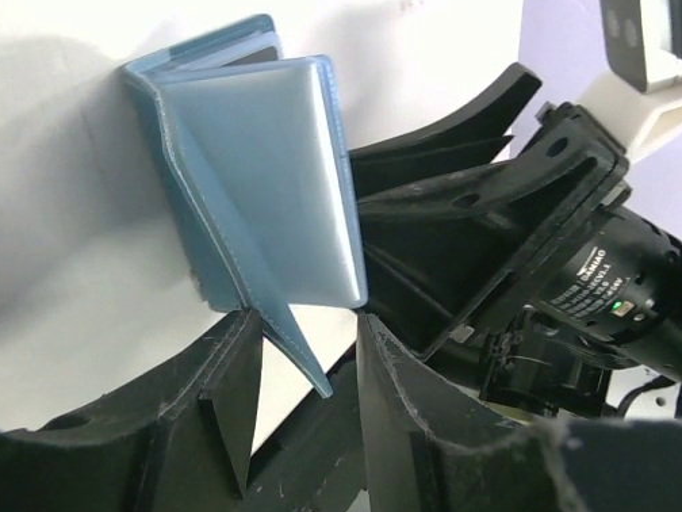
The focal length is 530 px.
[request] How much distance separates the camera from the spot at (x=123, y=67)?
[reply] 17.2 cm
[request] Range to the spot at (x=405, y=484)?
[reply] 4.9 cm
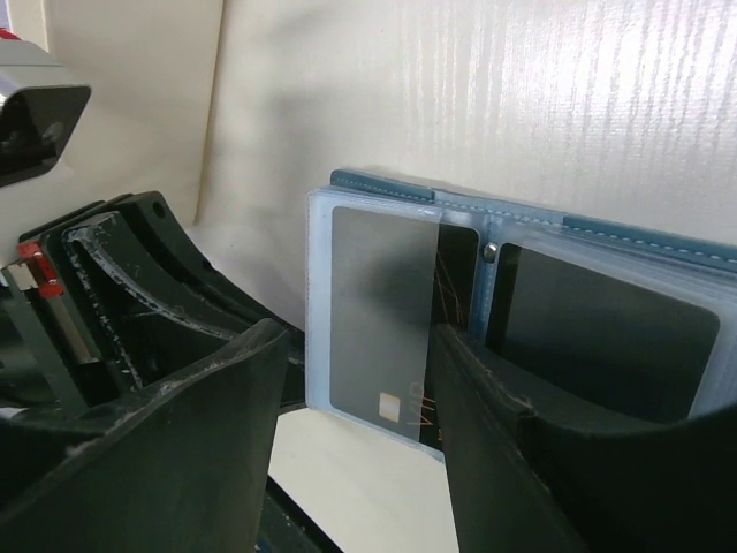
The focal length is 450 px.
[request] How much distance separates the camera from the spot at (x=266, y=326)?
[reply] 13.1 cm
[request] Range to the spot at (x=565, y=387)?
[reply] 12.0 cm
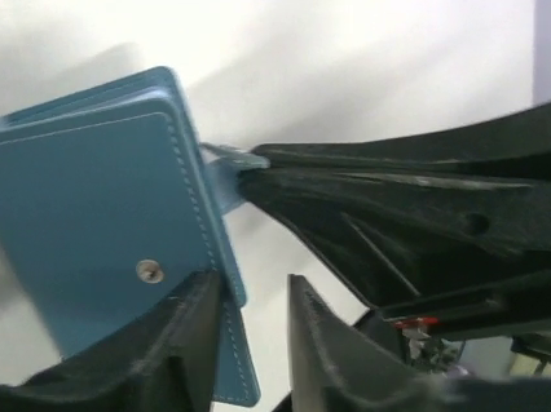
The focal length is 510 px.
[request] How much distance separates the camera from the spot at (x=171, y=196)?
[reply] 13.5 cm
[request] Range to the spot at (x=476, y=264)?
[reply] 17.9 cm
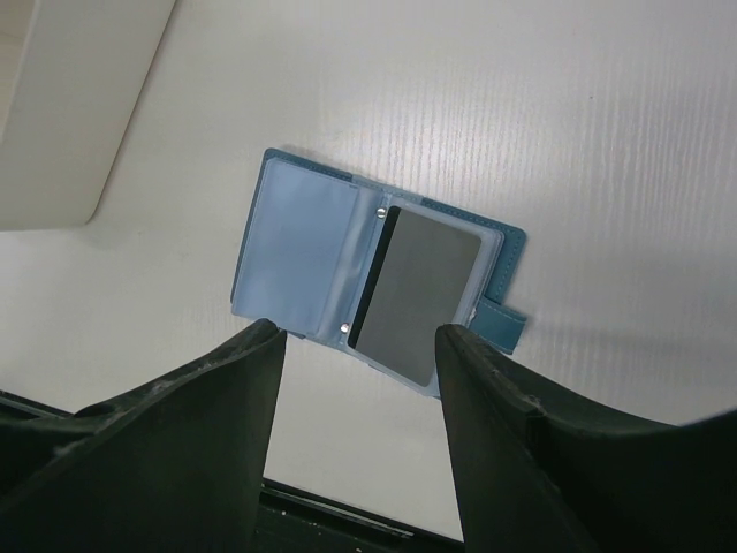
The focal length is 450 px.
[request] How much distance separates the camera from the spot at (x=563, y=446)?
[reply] 5.5 cm
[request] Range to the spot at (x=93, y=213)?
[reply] 34.6 cm
